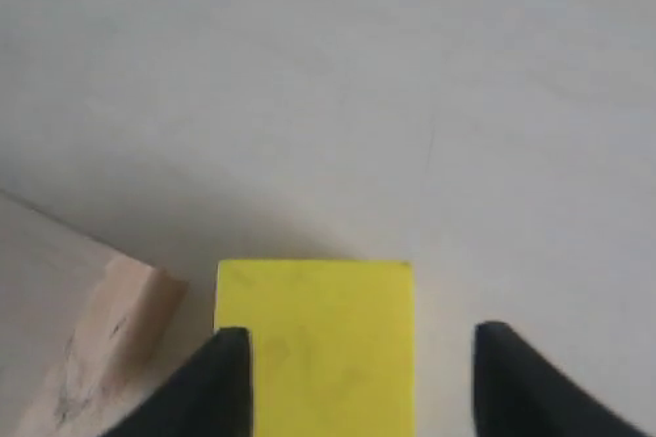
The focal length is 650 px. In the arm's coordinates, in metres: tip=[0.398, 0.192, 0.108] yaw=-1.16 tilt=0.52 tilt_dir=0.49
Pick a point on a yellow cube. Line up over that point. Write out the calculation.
Yellow cube: at (332, 328)
Where the gripper would land: (365, 346)
Gap right in the picture ≈ -0.009 m
Gap up in the picture ≈ 0.005 m
Picture right, in the arm's axes = (cos(yaw), sin(yaw)) = (cos(-1.16), sin(-1.16)) = (0.399, -0.917)
Picture up, in the arm's axes = (-sin(yaw), cos(yaw)) = (0.917, 0.399)
Move = gap right × picture right + gap up × picture up = -0.009 × (0.399, -0.917) + 0.005 × (0.917, 0.399) = (0.001, 0.010) m
Target = tip + move = (0.398, 0.192) + (0.001, 0.010) = (0.399, 0.202) m
Length of the move = √(0.001² + 0.010²) = 0.010 m
Lined up before the move (within 0.02 m)? 0.010 < 0.02, so yes
